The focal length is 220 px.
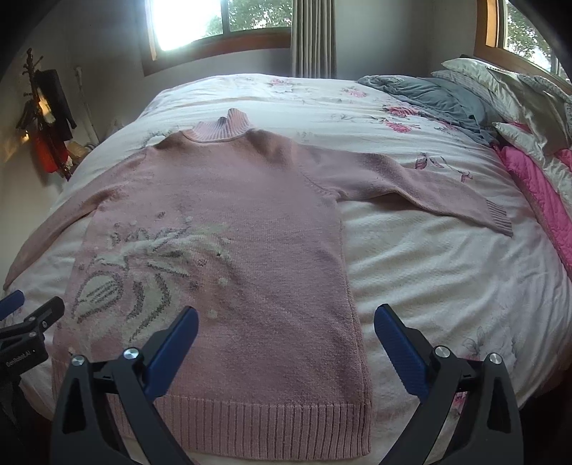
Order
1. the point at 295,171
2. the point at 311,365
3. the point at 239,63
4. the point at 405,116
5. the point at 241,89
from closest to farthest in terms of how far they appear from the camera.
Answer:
the point at 311,365 → the point at 295,171 → the point at 405,116 → the point at 241,89 → the point at 239,63

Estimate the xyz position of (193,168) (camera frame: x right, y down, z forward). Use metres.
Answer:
(-0.174, -0.137, 0.362)

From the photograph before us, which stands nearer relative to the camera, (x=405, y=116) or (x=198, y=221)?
(x=198, y=221)

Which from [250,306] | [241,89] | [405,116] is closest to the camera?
[250,306]

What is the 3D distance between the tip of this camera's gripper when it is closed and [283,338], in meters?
0.112

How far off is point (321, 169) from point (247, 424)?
40.7cm

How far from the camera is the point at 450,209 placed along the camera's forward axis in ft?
1.107

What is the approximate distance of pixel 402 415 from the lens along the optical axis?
168 millimetres

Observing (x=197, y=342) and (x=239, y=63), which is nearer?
(x=197, y=342)

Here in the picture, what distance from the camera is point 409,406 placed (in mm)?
174

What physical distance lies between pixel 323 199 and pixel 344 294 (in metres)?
0.163

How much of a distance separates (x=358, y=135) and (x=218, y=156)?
1.099ft

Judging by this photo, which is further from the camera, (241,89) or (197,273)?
(241,89)

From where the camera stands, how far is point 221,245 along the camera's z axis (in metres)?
0.280

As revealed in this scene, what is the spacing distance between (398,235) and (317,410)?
26.4cm

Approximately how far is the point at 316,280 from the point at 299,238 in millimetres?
69

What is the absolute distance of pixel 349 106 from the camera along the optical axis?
25.11 inches

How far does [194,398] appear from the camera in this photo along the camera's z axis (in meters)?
0.170

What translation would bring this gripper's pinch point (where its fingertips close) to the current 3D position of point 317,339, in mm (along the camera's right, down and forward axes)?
(31, 67, 88)

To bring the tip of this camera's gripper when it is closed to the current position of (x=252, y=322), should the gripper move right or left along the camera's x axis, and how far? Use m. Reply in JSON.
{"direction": "left", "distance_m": 0.039}

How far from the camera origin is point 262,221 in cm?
31.3

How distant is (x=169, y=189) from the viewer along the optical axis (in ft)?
1.092

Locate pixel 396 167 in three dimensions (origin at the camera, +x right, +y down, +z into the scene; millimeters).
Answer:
(221, -151, 386)

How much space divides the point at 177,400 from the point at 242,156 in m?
0.406

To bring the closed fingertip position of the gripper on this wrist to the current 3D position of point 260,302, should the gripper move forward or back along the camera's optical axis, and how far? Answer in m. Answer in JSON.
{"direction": "forward", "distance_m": 0.113}

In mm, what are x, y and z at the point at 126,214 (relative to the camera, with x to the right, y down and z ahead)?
(-268, -47, 290)

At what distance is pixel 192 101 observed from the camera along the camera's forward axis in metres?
0.657
